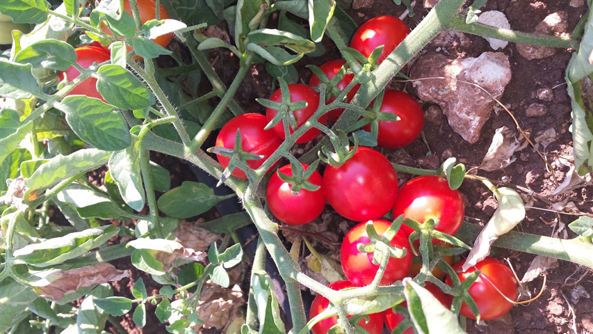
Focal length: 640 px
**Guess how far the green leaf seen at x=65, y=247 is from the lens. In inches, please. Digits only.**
10.1

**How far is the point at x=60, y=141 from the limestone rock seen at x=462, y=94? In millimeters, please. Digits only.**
196

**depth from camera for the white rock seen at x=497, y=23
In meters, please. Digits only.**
0.282

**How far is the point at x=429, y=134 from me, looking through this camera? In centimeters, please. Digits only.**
30.3

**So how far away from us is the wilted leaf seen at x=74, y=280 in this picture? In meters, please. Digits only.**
0.281

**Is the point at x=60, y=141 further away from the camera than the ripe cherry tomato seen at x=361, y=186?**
yes

